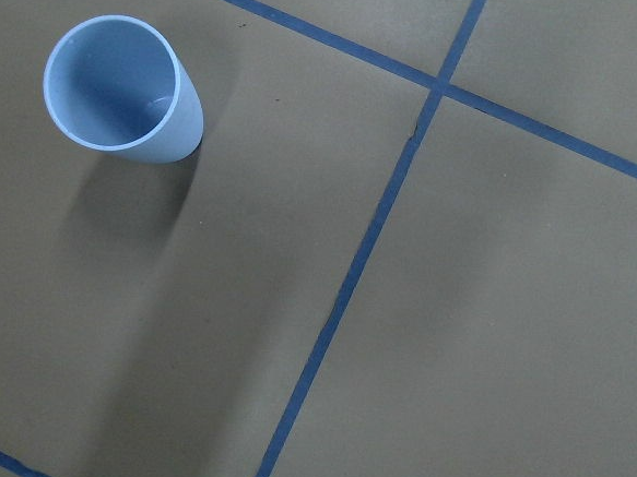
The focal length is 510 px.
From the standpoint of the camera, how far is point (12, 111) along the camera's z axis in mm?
390

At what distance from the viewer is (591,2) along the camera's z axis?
1.262 ft

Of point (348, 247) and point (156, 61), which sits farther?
point (348, 247)

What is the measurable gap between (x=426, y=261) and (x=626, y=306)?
0.496 feet

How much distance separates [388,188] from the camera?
1.256ft

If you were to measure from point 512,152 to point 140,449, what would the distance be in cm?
35.9

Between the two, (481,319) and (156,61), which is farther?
(481,319)

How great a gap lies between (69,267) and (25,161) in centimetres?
9.1

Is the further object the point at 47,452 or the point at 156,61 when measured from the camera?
the point at 47,452

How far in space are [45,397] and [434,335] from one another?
0.975 ft

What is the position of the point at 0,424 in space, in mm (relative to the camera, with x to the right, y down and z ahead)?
(-241, 141, 383)

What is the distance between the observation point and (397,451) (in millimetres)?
377

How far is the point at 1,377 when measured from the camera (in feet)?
1.259

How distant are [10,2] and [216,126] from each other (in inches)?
7.63

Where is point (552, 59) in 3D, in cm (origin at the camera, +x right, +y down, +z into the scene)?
(17.8, -13.7, 38.4)

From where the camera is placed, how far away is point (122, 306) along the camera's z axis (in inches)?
15.11

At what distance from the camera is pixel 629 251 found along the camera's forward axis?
14.90 inches

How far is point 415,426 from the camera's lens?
1.238ft

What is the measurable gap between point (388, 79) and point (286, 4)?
0.322 feet

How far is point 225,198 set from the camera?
385mm

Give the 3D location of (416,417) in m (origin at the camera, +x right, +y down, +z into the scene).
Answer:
(0.073, 0.133, 0.378)
